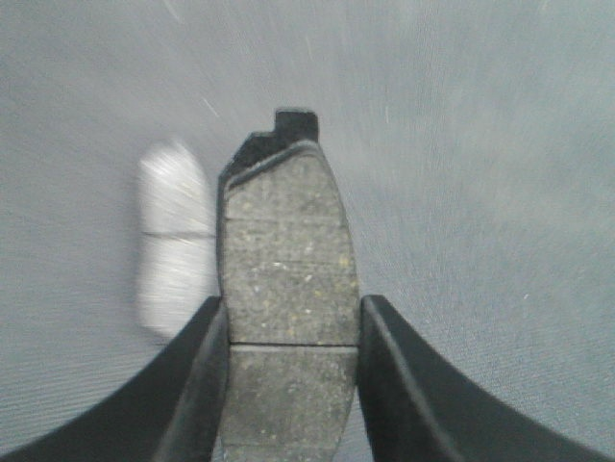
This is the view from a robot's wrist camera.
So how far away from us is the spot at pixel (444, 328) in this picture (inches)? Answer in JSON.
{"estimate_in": 11.8}

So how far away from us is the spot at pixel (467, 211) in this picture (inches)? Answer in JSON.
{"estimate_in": 12.5}

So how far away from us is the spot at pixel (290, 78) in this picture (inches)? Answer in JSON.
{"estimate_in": 11.9}

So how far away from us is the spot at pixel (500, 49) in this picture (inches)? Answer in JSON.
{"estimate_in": 13.7}

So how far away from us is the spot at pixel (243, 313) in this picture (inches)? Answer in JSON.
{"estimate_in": 4.5}

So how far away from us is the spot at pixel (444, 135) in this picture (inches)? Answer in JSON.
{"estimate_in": 12.7}

